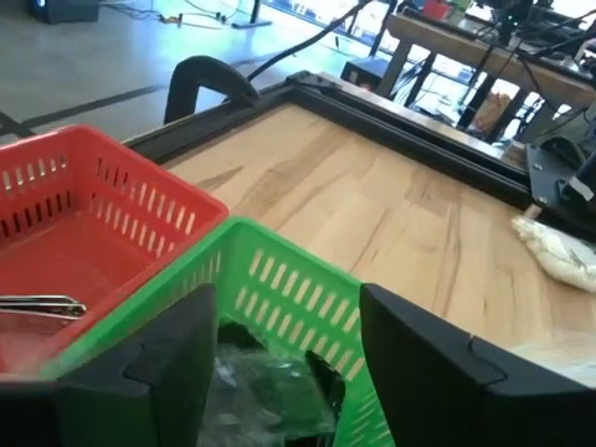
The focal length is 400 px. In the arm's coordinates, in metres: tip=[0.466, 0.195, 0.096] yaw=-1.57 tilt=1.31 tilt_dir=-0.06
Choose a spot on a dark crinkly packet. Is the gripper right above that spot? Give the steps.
Dark crinkly packet: at (262, 388)
Where the gripper would land: (243, 422)
Error right in the image ~ 0.008 m
Error up in the image ~ 0.018 m
Image right, in the arm's axes = (cos(yaw), sin(yaw)) = (cos(-1.57), sin(-1.57)) = (0.001, -1.000)
Image up, in the arm's axes = (-sin(yaw), cos(yaw)) = (1.000, 0.001)
Move = error right * image right + error up * image up = 0.008 * (0.001, -1.000) + 0.018 * (1.000, 0.001) = (0.018, -0.008) m
New position = tip + move = (0.466, 0.195) + (0.018, -0.008) = (0.484, 0.187) m
Distance to move = sqrt(0.018**2 + (-0.008)**2) = 0.01970 m
Lined up (within 0.02 m)? 0.01970 < 0.02, so yes
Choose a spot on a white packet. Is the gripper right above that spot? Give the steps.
White packet: at (568, 253)
Where the gripper would land: (243, 422)
Error right in the image ~ 0.282 m
Error up in the image ~ 0.190 m
Image right, in the arm's axes = (cos(yaw), sin(yaw)) = (cos(-1.57), sin(-1.57)) = (0.001, -1.000)
Image up, in the arm's axes = (-sin(yaw), cos(yaw)) = (1.000, 0.001)
Move = error right * image right + error up * image up = 0.282 * (0.001, -1.000) + 0.190 * (1.000, 0.001) = (0.190, -0.282) m
New position = tip + move = (0.466, 0.195) + (0.190, -0.282) = (0.656, -0.087) m
Distance to move = sqrt(0.190**2 + (-0.282)**2) = 0.340 m
Lined up (within 0.02 m)? 0.340 >= 0.02, so no
